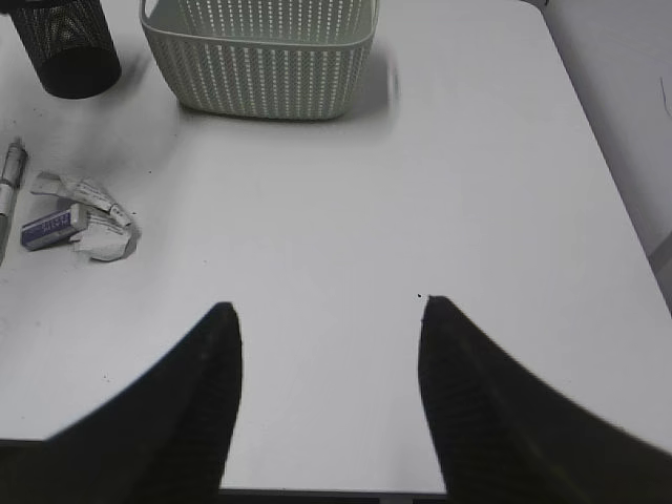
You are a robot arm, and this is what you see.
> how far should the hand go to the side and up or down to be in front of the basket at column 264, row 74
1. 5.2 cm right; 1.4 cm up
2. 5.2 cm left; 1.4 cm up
2
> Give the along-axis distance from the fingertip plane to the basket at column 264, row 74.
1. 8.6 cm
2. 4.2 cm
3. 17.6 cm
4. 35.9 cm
4
